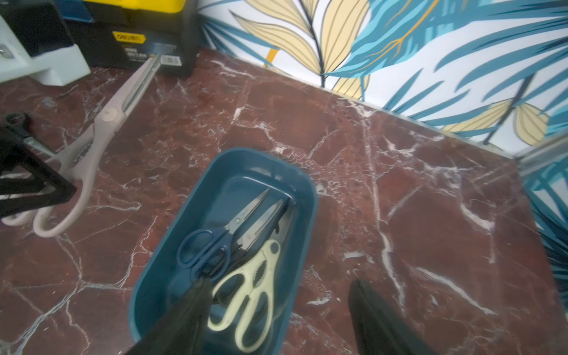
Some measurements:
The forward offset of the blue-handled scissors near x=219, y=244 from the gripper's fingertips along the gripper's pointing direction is 14.3cm.
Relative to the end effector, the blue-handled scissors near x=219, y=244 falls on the left.
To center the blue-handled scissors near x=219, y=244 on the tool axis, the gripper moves 8.4cm left and 11.5cm down.
